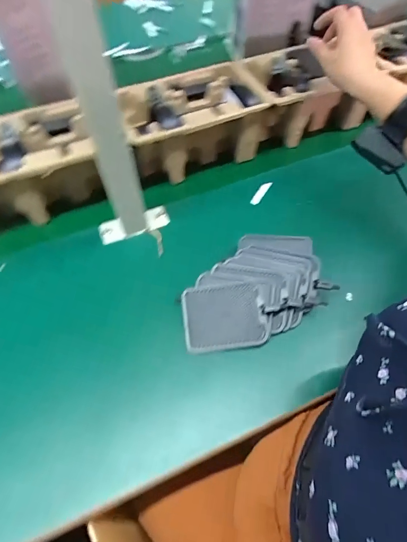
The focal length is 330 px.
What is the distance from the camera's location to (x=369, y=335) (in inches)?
10.40

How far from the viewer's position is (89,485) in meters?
0.705

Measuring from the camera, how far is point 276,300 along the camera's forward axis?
40.1 centimetres

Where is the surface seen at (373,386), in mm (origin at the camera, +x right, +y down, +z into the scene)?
(121, 82, 232)

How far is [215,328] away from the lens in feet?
1.297

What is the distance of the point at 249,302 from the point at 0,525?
650mm

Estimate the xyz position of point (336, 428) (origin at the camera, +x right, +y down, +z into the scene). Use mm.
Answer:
(93, 111, 228)

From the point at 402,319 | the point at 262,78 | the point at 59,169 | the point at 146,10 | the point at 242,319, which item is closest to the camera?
the point at 402,319

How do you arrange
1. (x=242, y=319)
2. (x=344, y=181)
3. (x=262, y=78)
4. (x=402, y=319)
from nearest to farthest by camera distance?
(x=402, y=319) < (x=242, y=319) < (x=344, y=181) < (x=262, y=78)

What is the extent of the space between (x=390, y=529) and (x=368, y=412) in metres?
0.057

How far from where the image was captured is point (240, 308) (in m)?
0.400

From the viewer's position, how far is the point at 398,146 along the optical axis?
1.402ft

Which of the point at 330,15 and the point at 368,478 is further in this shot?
the point at 330,15

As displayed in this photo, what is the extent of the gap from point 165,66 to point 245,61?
296mm

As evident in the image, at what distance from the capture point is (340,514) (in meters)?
0.182

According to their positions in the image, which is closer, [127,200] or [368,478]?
[368,478]

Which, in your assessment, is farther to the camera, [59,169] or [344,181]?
[344,181]

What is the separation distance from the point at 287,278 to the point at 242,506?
27.9 centimetres

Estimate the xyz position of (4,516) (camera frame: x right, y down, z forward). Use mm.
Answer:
(-377, 465, 616)

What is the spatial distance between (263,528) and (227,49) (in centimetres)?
99.7

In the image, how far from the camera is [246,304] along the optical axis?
40.1 centimetres

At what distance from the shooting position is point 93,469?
72.3 cm

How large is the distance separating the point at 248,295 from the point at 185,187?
9.74 inches
